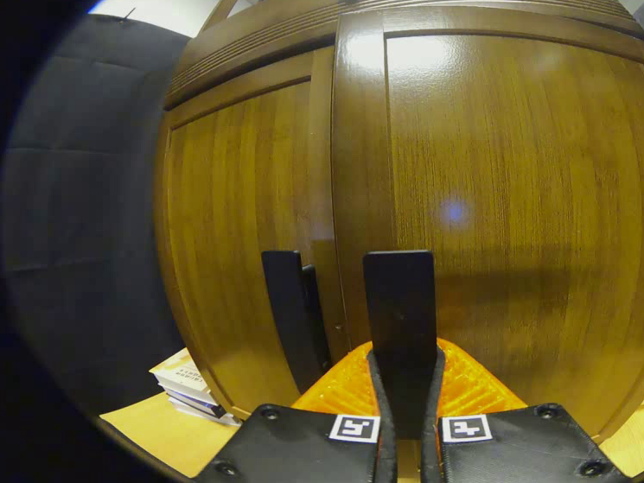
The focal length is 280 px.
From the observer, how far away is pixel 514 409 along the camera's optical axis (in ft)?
0.177

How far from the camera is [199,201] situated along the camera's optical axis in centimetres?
27.2

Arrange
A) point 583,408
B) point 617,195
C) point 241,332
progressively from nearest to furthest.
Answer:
1. point 617,195
2. point 583,408
3. point 241,332

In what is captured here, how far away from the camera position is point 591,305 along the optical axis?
111mm

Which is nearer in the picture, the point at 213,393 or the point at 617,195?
the point at 617,195

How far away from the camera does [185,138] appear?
0.278m

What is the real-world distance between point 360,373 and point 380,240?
0.090 meters

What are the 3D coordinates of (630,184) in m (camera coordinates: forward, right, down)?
(0.086, 0.181, -0.037)

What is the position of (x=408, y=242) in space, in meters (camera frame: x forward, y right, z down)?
(0.158, 0.050, 0.001)

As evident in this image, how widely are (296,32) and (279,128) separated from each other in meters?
0.118

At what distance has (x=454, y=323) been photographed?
0.501ft

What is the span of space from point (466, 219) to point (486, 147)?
50 millimetres

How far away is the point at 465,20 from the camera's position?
0.115 meters

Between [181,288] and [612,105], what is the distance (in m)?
0.451

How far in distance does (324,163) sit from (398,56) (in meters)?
0.099

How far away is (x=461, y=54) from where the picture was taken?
0.404 feet

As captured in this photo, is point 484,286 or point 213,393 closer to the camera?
point 484,286

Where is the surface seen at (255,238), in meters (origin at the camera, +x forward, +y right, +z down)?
(0.239, -0.058, -0.002)

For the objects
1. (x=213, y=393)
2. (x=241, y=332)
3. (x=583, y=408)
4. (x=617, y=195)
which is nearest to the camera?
(x=617, y=195)

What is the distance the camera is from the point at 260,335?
0.852ft

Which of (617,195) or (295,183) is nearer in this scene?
(617,195)

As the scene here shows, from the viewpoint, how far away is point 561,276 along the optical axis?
0.119 meters

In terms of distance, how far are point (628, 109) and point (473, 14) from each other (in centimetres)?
13.5
